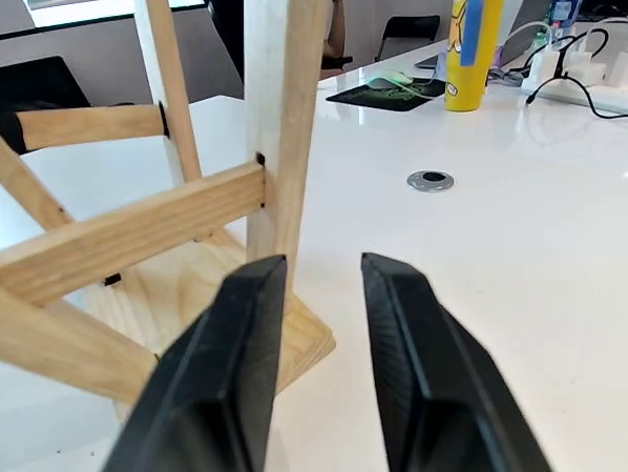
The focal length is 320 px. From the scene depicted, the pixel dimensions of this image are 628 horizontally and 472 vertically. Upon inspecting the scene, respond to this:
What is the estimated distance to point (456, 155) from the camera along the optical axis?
467mm

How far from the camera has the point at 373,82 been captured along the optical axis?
849 mm

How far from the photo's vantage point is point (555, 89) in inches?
24.51

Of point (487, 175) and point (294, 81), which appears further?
point (487, 175)

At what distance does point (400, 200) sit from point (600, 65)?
54.2 centimetres

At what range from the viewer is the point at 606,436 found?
16.4cm

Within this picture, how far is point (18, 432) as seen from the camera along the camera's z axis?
199mm

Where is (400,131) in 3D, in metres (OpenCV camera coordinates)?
(0.150, -0.179, 0.564)

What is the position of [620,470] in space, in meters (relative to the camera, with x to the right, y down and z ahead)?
(0.155, 0.119, 0.150)

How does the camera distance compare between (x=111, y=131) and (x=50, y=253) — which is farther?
(x=111, y=131)

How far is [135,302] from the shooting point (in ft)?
0.869

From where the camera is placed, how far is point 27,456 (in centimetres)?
18.6

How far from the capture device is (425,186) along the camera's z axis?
1.309 feet

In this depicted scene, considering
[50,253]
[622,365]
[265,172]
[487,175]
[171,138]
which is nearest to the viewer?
[50,253]

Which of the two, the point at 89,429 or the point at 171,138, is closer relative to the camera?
the point at 89,429

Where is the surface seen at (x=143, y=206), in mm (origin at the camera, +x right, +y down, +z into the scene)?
(-67, -11, 127)

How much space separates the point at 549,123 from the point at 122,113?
60.4 cm

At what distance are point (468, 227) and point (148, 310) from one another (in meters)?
0.309

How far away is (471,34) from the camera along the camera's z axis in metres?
0.558

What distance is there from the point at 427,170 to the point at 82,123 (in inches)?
14.87

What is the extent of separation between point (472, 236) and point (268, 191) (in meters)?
0.244

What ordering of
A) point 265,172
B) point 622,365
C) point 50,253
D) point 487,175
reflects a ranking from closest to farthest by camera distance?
1. point 50,253
2. point 265,172
3. point 622,365
4. point 487,175

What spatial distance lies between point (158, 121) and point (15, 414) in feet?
0.774
